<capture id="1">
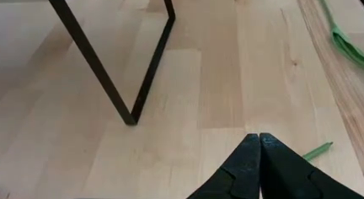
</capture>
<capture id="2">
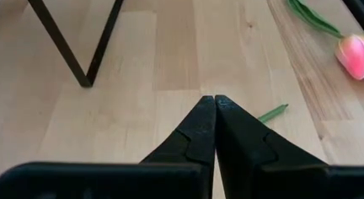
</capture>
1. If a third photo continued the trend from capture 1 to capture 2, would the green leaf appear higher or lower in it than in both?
Higher.
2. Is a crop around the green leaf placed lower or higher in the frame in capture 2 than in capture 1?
Higher.
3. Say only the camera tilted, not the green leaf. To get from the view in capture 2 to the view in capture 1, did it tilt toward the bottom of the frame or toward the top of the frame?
Toward the top of the frame.
